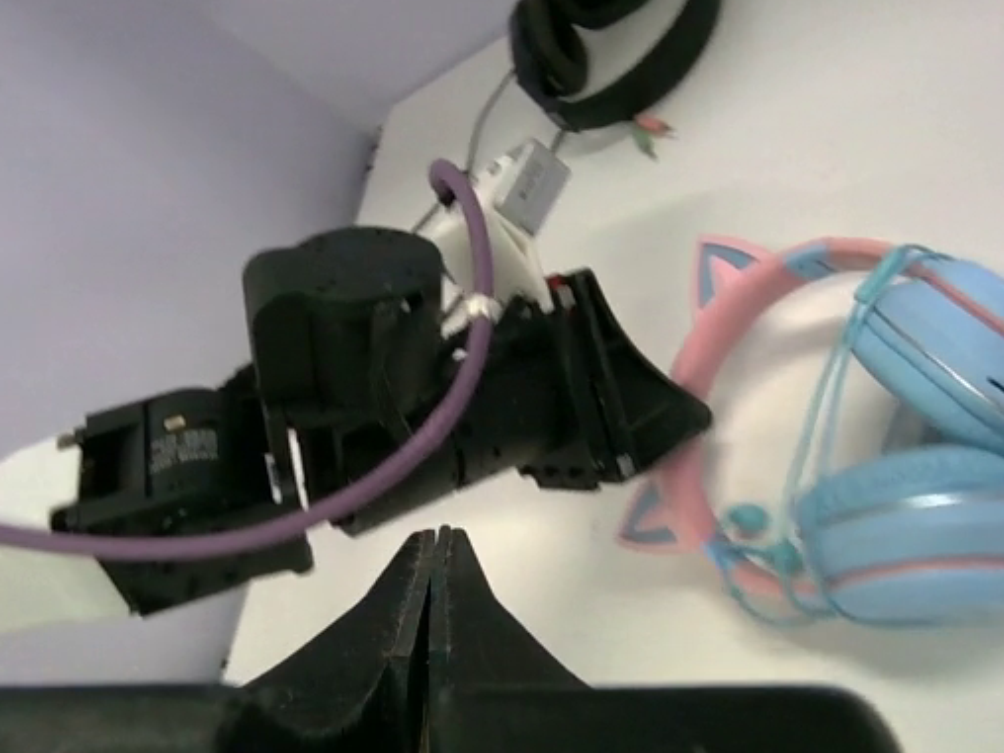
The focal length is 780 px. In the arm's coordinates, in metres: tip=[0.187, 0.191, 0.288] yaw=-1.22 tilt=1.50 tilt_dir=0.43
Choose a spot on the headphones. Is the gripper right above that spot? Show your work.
Headphones: pixel (921, 536)
Going straight down, the gripper lands at: (956, 751)
Offset right in the picture ≈ 0.034 m, after correcting for the viewing angle (in raw pixels, the point is left of the landing spot)
Offset up in the picture ≈ 0.053 m
Picture right, in the arm's axes = (cos(yaw), sin(yaw)) = (cos(-1.22), sin(-1.22)) = (0.344, -0.939)
Picture up, in the arm's axes = (-sin(yaw), cos(yaw)) = (0.939, 0.344)
Move = offset right * picture right + offset up * picture up = 0.034 * (0.344, -0.939) + 0.053 * (0.939, 0.344) = (0.061, -0.014) m
New position = tip + move = (0.187, 0.191) + (0.061, -0.014) = (0.248, 0.177) m
Distance to move = sqrt(0.061^2 + (-0.014)^2) = 0.063 m
Lined up (within 0.02 m)? 0.063 >= 0.02, so no
